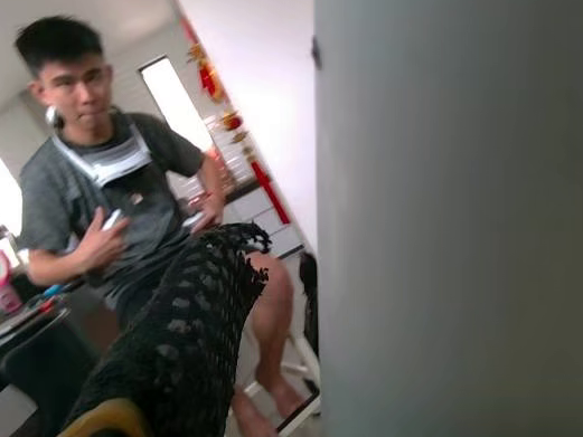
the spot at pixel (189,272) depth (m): 0.083
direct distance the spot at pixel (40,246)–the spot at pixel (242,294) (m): 1.087
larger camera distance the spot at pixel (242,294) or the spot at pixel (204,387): spot at pixel (242,294)
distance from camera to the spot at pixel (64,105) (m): 0.925
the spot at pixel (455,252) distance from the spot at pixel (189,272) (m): 0.055
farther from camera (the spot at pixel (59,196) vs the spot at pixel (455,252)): spot at pixel (59,196)
